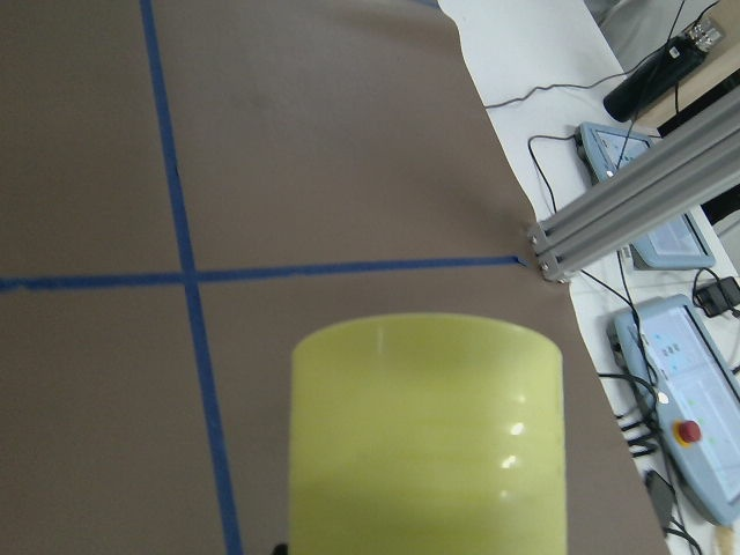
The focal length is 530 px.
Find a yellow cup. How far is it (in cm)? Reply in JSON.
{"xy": [428, 442], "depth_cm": 11.7}
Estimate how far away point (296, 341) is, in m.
0.407
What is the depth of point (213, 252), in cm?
40.6
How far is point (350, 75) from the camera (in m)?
0.578
